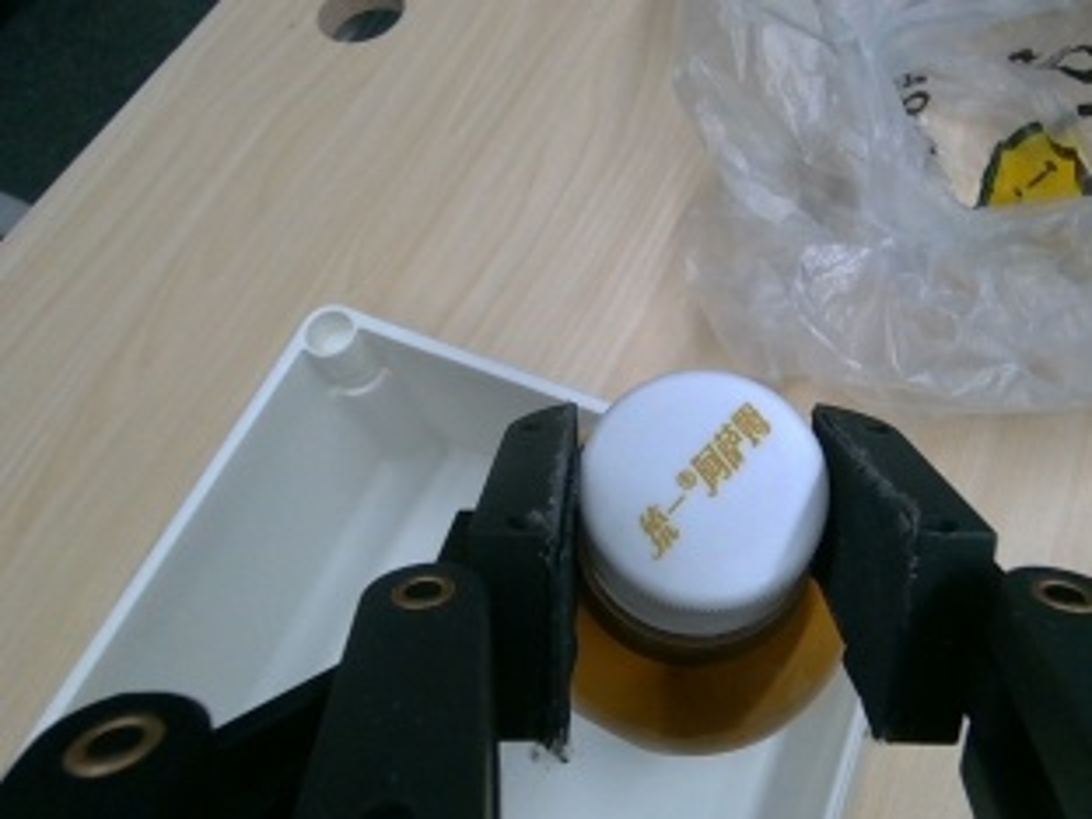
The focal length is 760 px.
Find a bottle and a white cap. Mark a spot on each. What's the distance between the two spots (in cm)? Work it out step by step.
Bottle: at (663, 551), depth ≈ 8.7 cm
White cap: at (705, 463), depth ≈ 9.1 cm
Gap across the image ≈ 1.1 cm
Depth gap = 9.1 − 8.7 = 0.4 cm
Straight-line distance = √(gap across the image² + depth gap²) = √(1.1² + 0.4²) = 1.2 cm
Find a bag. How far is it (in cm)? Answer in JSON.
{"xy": [1034, 208], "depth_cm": 27.6}
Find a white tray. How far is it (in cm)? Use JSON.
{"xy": [348, 467], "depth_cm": 28.7}
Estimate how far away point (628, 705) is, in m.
0.10
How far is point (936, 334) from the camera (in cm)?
25.7
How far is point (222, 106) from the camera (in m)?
0.40
